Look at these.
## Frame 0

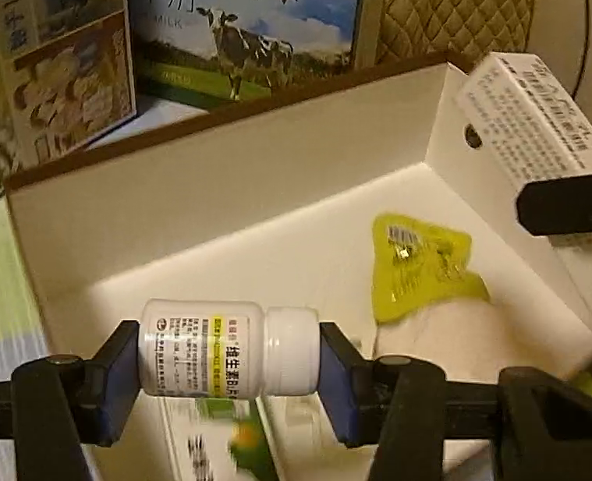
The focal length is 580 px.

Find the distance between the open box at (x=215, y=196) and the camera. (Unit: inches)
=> That's 15.6 in.
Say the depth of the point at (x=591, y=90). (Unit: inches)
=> Depth: 30.2 in.
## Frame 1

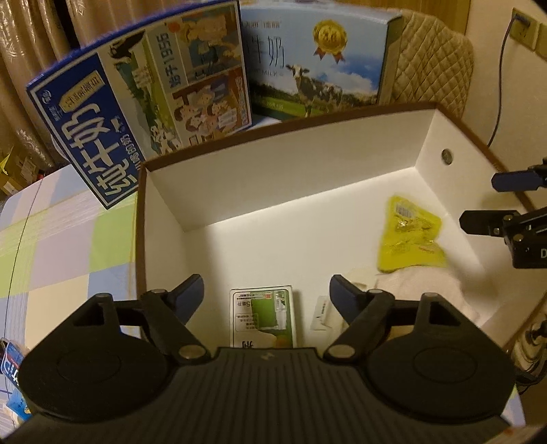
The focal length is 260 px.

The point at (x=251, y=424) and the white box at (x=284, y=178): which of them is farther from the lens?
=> Farther: the white box at (x=284, y=178)
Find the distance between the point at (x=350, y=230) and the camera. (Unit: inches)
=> Somewhere near 11.1 in.
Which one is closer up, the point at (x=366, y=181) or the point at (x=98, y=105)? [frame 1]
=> That's the point at (x=98, y=105).
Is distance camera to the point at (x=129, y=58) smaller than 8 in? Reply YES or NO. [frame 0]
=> NO
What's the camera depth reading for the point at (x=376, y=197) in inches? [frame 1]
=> Maybe 12.0 in.
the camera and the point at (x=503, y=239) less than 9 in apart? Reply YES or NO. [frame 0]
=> NO
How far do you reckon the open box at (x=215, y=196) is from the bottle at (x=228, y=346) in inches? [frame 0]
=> It's about 10.4 in.
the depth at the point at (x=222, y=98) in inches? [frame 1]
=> It's 13.4 in away.
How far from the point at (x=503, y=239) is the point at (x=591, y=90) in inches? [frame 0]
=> roughly 18.4 in
